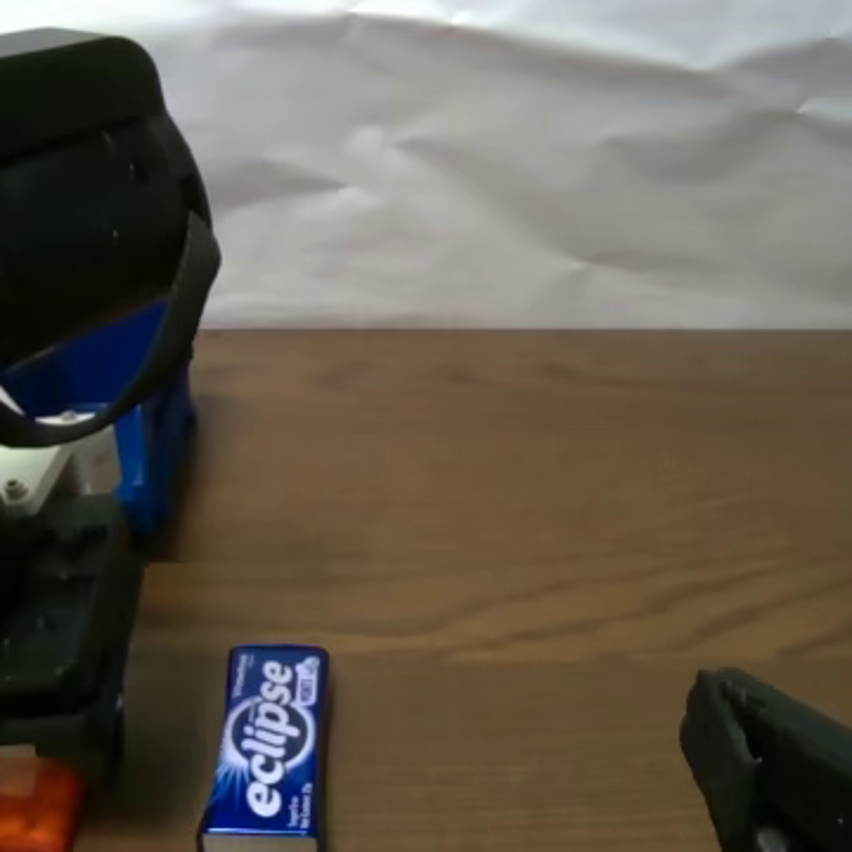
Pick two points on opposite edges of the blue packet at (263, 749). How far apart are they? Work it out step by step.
True size ≈ 3.4 cm
Endpoints: (221, 747), (322, 752)
Apparent size = √((322 − 221)² + (752 − 747)²) = 101 px
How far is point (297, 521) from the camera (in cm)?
40.5
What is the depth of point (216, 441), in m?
0.475
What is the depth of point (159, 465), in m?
0.386
